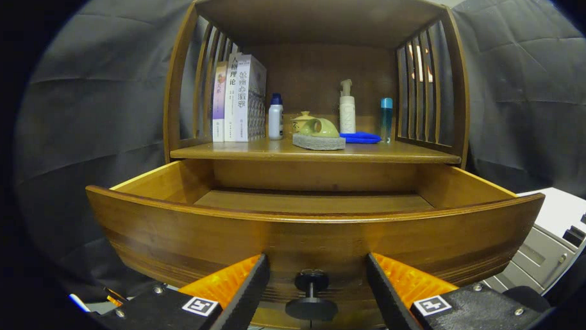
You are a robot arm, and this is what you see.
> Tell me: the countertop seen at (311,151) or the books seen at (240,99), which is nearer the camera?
the countertop
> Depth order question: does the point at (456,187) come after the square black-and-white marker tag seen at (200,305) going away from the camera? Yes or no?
Yes.
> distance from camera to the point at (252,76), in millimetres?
Around 498 mm.
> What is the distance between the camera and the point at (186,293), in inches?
About 3.1 in.
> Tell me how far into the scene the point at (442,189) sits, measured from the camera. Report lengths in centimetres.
About 32.3 cm from the camera.
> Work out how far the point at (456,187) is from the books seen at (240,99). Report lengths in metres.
Around 0.513 m, point to point.
